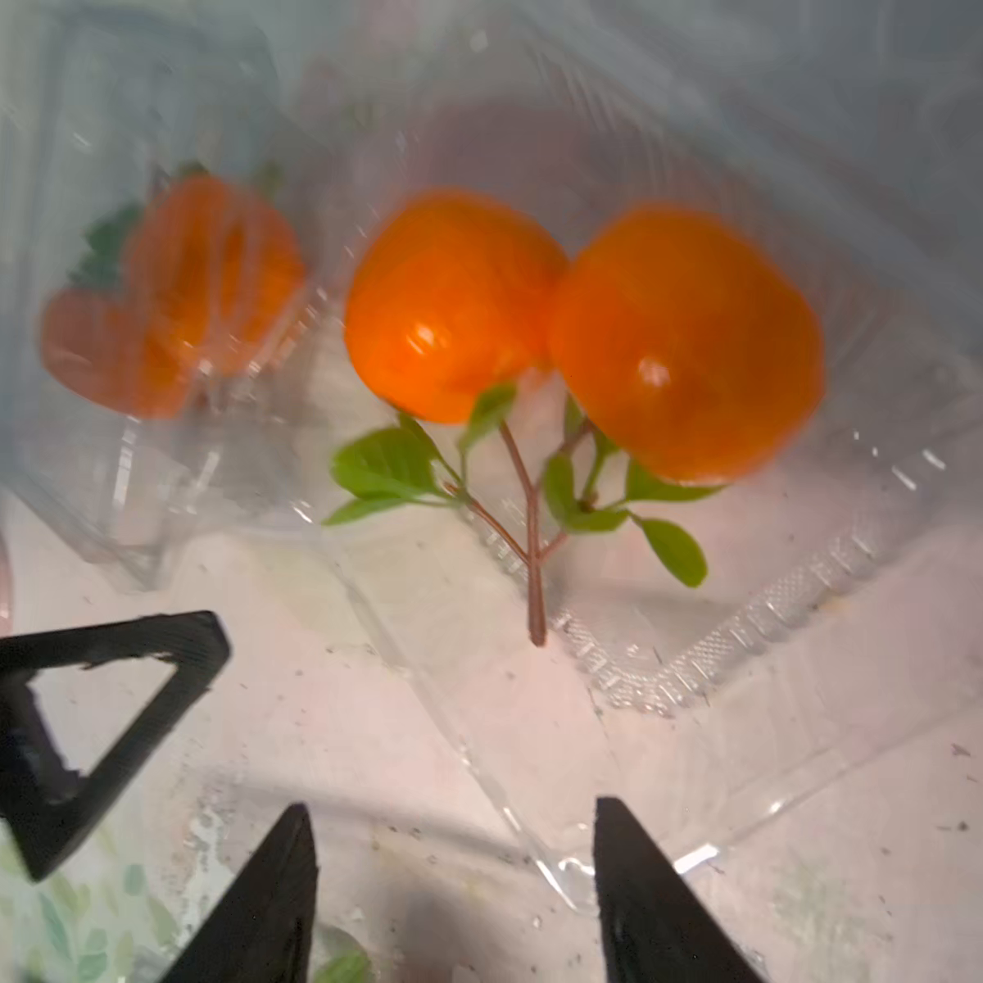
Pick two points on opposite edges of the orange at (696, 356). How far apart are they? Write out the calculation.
Physical size ≈ 5.9 cm
Endpoints: (582, 252), (787, 438)
Size in the image = √((787 − 582)² + (438 − 252)²) = 277 px
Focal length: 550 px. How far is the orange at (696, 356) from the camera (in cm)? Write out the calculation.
Distance from the camera = focal length × physical size ÷ size in the image = 550 × 5.9 ÷ 277 = 11.7 cm
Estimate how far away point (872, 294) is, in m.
0.14
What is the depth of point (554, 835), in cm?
19.5
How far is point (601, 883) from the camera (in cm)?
8.8
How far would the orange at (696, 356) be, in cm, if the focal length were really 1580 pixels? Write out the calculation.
Distance from the camera = focal length × physical size ÷ size in the image = 1580 × 5.9 ÷ 277 = 33.7 cm
